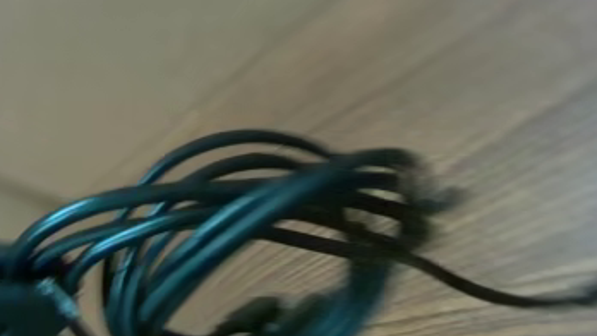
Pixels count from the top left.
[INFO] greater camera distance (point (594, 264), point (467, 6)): Point (467, 6)
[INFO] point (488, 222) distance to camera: 39.2cm
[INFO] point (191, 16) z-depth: 67.1cm
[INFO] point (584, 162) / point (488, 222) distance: 7.2cm
